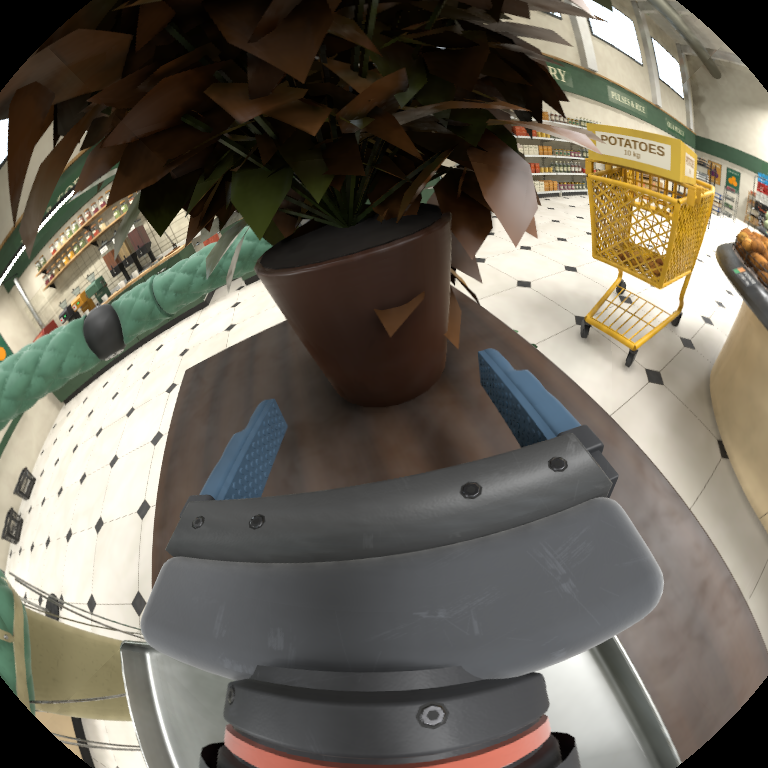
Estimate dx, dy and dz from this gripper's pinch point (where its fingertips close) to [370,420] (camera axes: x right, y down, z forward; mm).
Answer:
(-7, 25, 76)

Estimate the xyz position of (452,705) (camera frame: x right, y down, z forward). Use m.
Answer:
(0.008, 0.039, 0.019)

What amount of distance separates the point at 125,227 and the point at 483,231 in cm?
26.6

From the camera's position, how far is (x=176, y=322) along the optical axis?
327.7 cm

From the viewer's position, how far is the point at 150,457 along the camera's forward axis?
1530mm

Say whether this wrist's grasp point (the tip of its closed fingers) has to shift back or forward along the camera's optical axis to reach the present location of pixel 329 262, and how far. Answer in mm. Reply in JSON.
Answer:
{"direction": "back", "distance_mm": 18}

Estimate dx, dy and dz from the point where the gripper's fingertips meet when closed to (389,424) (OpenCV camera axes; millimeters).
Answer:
(8, 27, 69)

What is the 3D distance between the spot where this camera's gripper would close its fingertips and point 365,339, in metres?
0.04

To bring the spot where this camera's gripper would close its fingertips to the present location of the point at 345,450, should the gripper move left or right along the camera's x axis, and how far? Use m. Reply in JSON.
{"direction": "left", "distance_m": 0.025}

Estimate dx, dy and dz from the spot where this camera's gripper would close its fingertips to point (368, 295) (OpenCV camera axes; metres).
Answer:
(-0.004, -0.051, -0.003)

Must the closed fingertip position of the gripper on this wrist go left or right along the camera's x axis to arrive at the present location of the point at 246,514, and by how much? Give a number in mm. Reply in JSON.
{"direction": "left", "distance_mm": 31}

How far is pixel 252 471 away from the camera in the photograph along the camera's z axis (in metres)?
0.11

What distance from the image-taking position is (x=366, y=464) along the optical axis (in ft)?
0.66

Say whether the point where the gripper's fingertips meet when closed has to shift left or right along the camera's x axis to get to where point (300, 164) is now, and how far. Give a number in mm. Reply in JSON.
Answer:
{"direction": "left", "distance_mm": 36}

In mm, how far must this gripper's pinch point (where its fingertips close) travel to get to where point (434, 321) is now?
70

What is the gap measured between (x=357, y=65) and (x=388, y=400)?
8.74 inches

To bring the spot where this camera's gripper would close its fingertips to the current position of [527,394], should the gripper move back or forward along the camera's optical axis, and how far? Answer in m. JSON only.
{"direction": "back", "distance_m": 0.053}

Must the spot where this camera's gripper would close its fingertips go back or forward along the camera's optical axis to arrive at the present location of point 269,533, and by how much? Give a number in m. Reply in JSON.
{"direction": "back", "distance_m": 0.096}

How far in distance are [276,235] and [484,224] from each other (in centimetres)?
21.2

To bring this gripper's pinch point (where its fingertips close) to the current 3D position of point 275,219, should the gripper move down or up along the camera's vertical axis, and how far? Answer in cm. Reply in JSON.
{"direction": "up", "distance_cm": 14.7}
